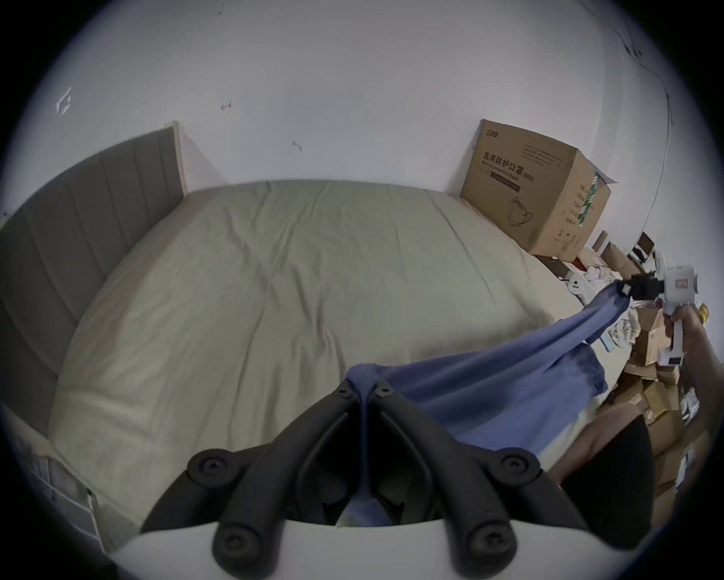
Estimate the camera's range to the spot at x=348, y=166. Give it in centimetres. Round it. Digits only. 92
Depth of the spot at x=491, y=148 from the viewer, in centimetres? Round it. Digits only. 81
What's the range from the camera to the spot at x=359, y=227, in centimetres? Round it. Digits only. 59
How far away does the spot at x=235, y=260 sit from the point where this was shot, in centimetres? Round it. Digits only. 42
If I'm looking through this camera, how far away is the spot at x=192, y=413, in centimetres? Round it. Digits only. 19
